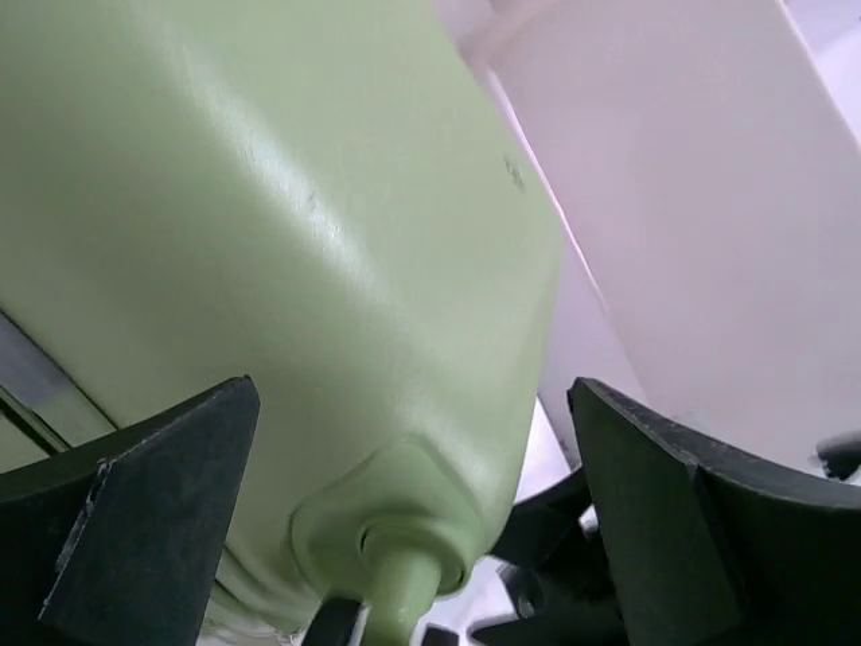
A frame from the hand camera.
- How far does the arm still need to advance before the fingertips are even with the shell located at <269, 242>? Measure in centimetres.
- The approach-axis offset between the TCP and the shell located at <269, 242> is 4.5 centimetres.
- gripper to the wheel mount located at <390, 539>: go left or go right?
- The lateral correction needed for the wheel mount located at <390, 539> is to the left.
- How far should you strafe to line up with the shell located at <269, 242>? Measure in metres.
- With respect to the gripper tips, the lateral displacement of the shell located at <269, 242> is 0.046 metres left.
